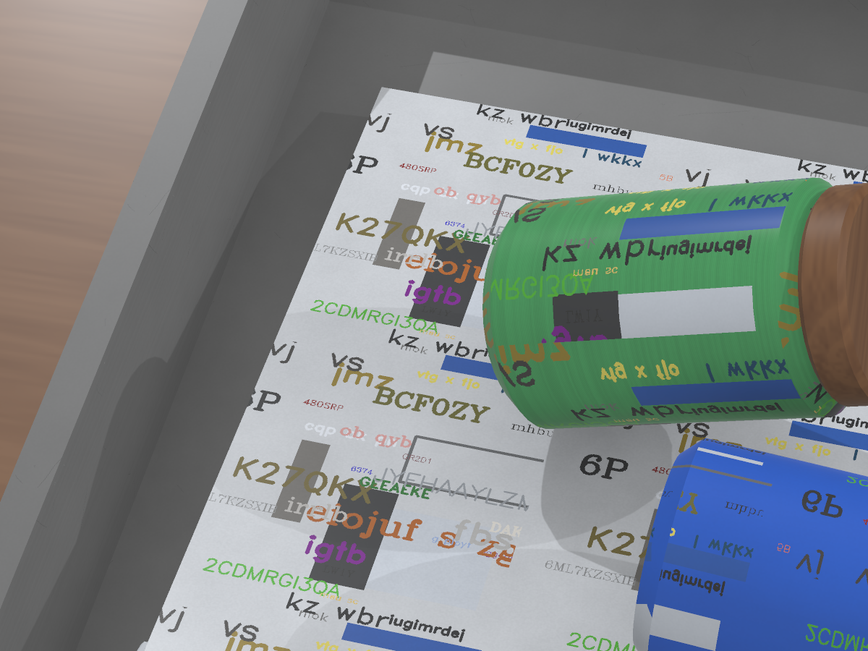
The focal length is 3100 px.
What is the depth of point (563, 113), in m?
1.103
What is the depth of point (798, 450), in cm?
98.3
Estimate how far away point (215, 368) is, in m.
1.064
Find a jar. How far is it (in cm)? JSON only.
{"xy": [683, 305], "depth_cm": 91.6}
